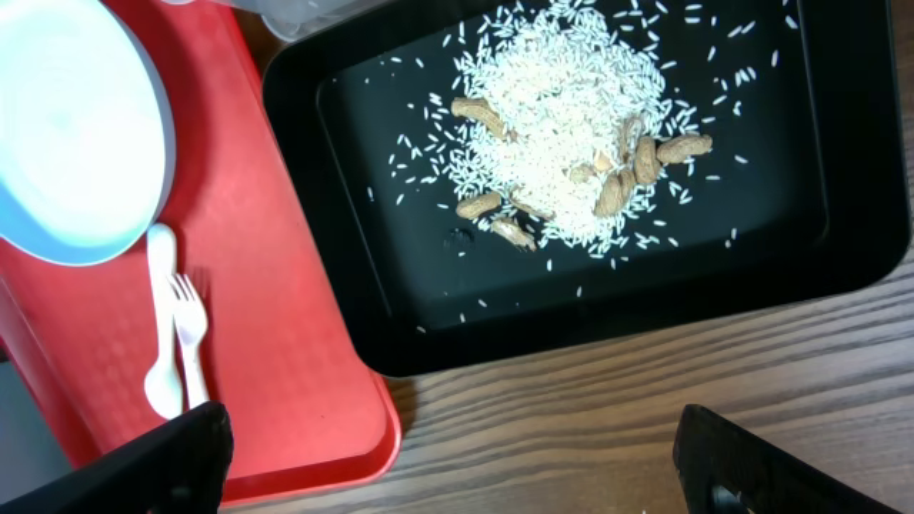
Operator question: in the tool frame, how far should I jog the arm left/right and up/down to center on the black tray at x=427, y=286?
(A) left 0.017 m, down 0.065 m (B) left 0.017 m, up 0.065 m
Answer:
A
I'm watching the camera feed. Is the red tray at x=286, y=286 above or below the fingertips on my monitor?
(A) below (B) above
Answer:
B
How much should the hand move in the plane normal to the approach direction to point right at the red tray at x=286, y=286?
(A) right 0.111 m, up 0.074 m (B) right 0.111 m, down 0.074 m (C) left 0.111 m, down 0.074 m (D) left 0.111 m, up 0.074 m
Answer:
C
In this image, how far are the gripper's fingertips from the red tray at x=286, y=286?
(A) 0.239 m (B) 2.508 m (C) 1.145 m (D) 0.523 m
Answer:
A
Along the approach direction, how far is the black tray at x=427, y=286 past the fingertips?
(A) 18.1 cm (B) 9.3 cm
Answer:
A
